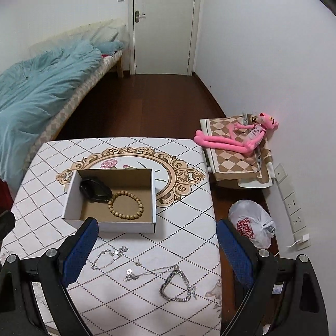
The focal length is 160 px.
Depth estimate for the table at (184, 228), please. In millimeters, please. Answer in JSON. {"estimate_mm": 330}
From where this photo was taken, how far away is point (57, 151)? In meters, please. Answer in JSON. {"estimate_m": 0.445}
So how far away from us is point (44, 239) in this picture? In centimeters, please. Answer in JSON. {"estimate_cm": 26.6}
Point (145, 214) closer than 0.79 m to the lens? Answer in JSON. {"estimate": true}
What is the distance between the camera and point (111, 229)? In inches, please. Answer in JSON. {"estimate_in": 11.2}
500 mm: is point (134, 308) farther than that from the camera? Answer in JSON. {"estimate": false}
